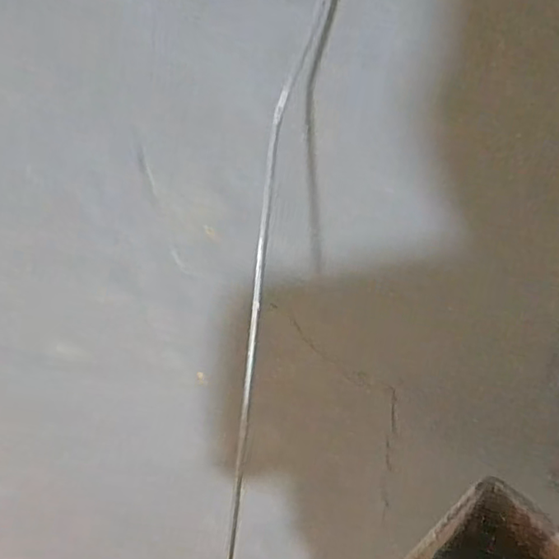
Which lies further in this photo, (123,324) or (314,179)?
(123,324)

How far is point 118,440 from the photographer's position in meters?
2.279

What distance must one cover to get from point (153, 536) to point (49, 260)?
1.071 metres

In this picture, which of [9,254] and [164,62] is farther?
[9,254]

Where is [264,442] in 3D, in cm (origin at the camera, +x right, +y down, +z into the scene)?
(-2.3, 25.6, 92.5)

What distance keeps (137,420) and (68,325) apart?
0.427m

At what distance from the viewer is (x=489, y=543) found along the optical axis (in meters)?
0.473

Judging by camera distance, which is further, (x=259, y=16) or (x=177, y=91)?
(x=177, y=91)

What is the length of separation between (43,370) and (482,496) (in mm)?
1961

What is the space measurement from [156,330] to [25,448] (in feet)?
2.033

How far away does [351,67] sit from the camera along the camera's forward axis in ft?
1.477

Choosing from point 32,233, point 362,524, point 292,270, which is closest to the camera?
point 292,270

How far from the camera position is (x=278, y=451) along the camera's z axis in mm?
937

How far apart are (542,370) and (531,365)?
0.014 m

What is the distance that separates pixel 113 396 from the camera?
89.19 inches

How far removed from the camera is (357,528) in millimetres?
924

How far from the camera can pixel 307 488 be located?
950 mm

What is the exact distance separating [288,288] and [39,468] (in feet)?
6.341

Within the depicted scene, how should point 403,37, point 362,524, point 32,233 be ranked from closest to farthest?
1. point 403,37
2. point 362,524
3. point 32,233

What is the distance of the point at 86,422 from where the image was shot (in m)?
2.255

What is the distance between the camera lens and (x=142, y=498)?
2.268 metres

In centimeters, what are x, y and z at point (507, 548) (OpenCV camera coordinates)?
(19.2, 22.7, 46.7)

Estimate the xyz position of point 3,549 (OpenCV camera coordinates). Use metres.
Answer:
(-0.997, 0.986, 2.194)
